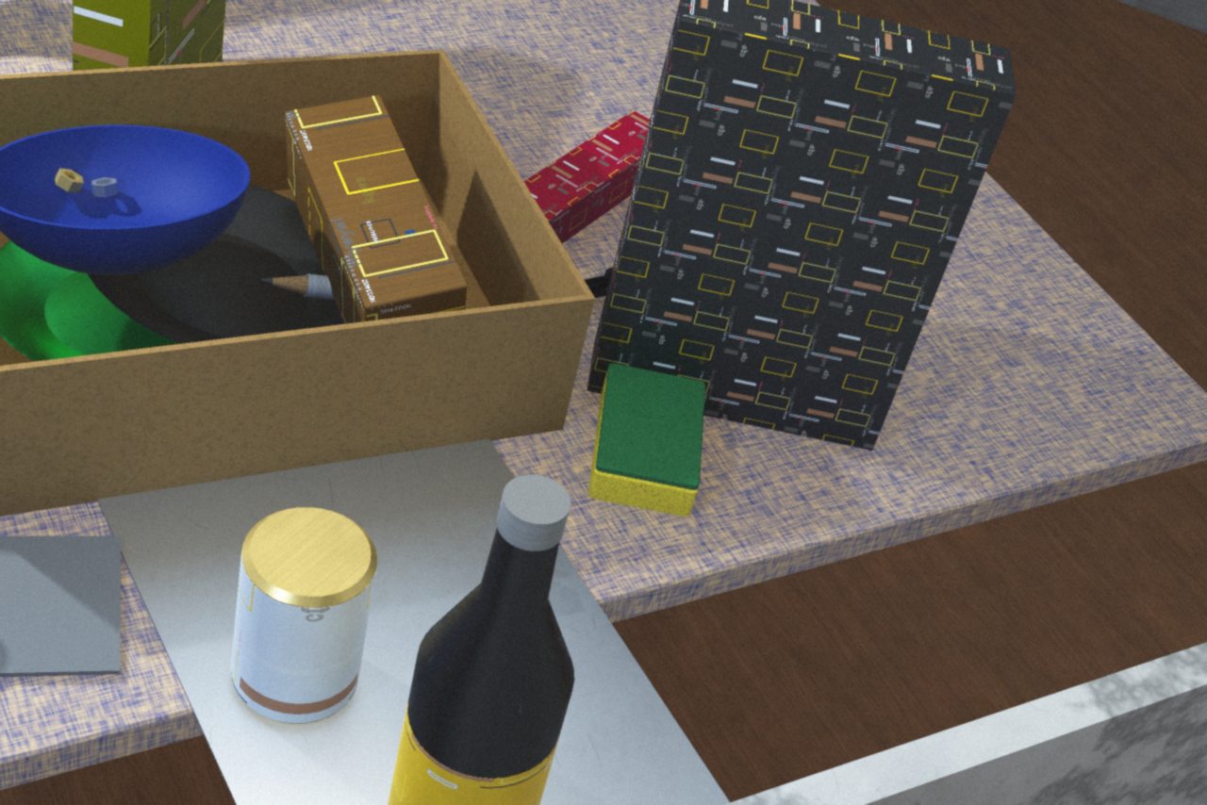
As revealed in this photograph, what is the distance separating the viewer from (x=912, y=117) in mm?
1146

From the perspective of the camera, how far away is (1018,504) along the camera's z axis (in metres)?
1.345

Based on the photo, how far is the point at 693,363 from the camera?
1.292 metres

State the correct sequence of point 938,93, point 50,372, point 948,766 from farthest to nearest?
point 938,93 > point 50,372 > point 948,766

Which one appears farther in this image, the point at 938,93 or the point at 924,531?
the point at 924,531

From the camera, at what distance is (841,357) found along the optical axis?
1276 millimetres

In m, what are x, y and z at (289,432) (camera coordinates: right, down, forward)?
(-0.202, 0.019, 1.177)

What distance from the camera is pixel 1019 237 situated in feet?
5.176

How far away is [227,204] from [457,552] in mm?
266

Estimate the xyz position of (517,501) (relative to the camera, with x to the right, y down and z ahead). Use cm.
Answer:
(-3.7, 4.3, 79.2)

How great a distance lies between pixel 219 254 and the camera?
129.9 centimetres

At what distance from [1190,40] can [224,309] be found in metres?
2.602

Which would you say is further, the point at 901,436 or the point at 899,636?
the point at 899,636

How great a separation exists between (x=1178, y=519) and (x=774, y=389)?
125.1cm

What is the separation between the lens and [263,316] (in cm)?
126.3

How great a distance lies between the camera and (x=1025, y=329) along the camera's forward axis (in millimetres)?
1479

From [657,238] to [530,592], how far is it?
459 mm
